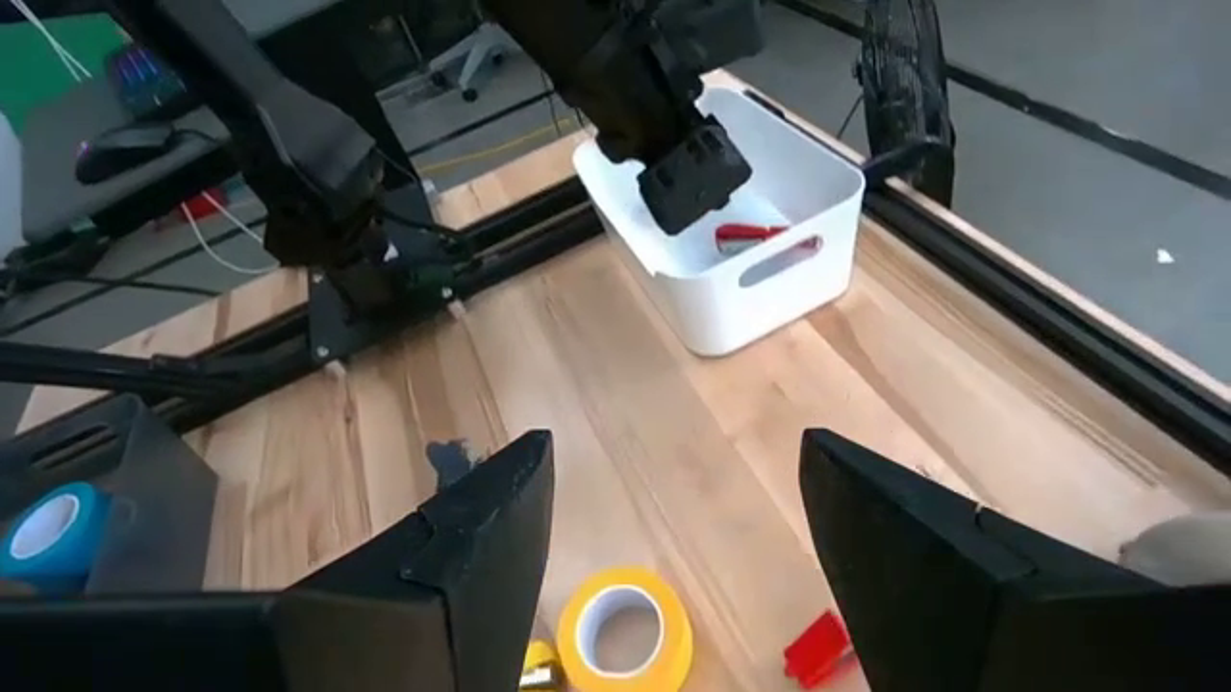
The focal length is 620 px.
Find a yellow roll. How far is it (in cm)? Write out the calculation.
Position in the image: (626, 587)
Endpoints: (558, 629), (691, 629)
Span in the image = 691 - 558 = 133 px
Physical span ~ 6.3 cm
Distance = focal length * physical span / span in the image = 620 * 6.3 / 133 = 29.4 cm
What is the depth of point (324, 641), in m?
0.039
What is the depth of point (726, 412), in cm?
38.4
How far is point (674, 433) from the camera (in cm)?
38.2
